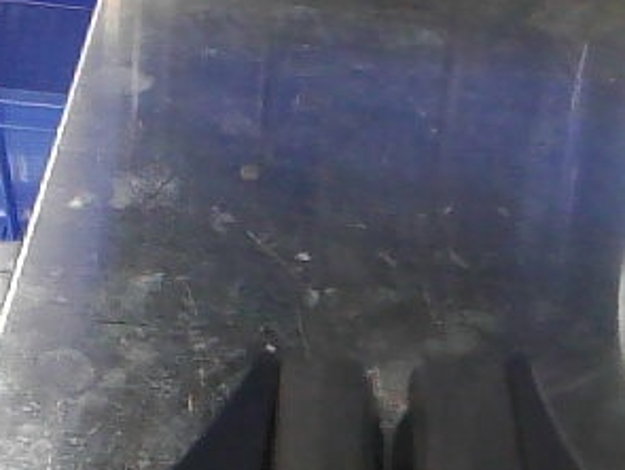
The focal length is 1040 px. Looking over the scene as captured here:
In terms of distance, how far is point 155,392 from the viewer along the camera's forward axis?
326 millimetres

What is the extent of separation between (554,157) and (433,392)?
32.2 cm

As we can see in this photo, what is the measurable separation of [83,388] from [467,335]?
4.87 inches

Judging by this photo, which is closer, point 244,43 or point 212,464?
point 212,464

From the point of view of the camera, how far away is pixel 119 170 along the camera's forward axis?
0.39 metres

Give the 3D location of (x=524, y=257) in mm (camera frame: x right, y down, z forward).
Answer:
(76, 8, 375)

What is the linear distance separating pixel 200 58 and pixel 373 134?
0.08m

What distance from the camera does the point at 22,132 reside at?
2.541 feet

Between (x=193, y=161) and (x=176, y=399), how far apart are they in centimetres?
10.1

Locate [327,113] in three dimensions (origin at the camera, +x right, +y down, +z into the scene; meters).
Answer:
(0.006, -0.048, 0.414)

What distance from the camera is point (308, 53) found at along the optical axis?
0.44 m

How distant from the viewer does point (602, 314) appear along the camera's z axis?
0.36m

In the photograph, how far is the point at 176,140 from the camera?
0.40m

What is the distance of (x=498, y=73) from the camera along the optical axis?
44.0 cm

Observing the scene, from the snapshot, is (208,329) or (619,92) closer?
(208,329)

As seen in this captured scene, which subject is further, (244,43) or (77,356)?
(244,43)

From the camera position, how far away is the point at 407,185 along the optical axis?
1.288ft

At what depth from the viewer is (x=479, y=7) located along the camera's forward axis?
470 millimetres

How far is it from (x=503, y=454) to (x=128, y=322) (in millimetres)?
259

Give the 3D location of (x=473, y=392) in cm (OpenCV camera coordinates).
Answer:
(1.6, 1.6, 10.4)

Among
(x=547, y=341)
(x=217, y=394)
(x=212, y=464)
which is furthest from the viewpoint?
(x=547, y=341)

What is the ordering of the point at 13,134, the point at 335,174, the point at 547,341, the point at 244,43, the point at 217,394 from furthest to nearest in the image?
the point at 13,134, the point at 244,43, the point at 335,174, the point at 547,341, the point at 217,394

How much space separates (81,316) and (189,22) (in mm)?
156
